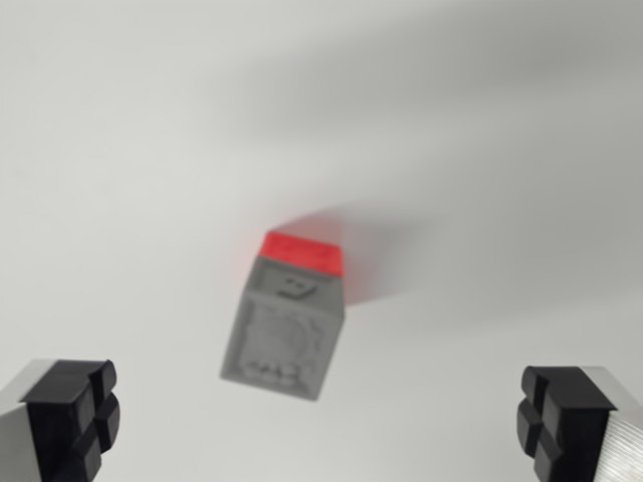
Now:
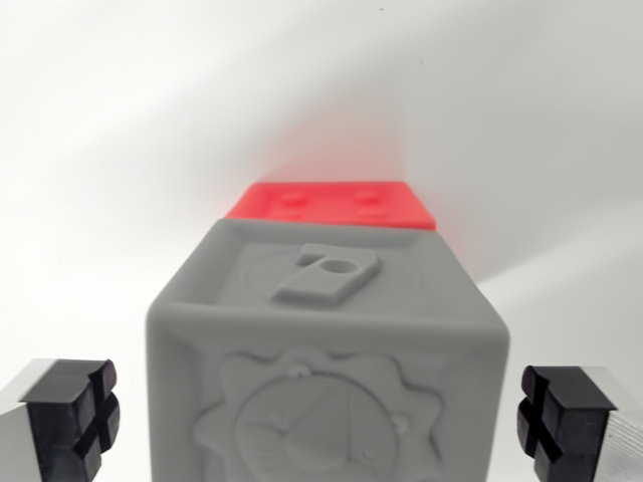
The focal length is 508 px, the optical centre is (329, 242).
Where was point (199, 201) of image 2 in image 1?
[240, 233]
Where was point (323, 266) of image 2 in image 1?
[295, 284]
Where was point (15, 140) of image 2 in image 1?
[158, 184]
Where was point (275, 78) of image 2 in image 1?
[291, 187]
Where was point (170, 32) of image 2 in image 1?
[247, 156]
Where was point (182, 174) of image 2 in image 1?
[235, 218]
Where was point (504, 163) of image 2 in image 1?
[388, 249]
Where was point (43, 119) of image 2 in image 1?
[175, 179]
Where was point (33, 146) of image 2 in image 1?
[167, 189]
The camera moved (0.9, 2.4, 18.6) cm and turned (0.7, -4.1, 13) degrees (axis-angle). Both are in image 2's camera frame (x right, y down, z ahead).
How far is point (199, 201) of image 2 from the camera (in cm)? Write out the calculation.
Same point in image 1: (240, 233)
Lens distortion: small
Without the rotation = (240, 233) rotated by (-0.7, 4.1, -13) degrees = (278, 255)
Parallax in x = 278 - 199 = 79 px
Pixels from centre = 278 - 329 = -51 px
Depth = (focal length * move right - pixels from centre * move ahead) / parallax = (508 * 0.9 - (-51) * 18.6) / 79 = (457.2 - (-948.6)) / 79 = 1405.8 / 79 = 17.8 cm
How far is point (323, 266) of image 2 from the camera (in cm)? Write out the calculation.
Same point in image 1: (295, 284)
Lens distortion: small
Without the rotation = (295, 284) rotated by (-0.7, 4.1, -13) degrees = (342, 293)
Parallax in y = 293 - 266 = 27 px
Pixels from centre = 293 - 242 = 51 px
Depth = (focal length * move down - pixels from centre * move ahead) / parallax = (508 * 2.4 - 51 * 18.6) / 27 = (1219.2 - 948.6) / 27 = 270.6 / 27 = 10.0 cm
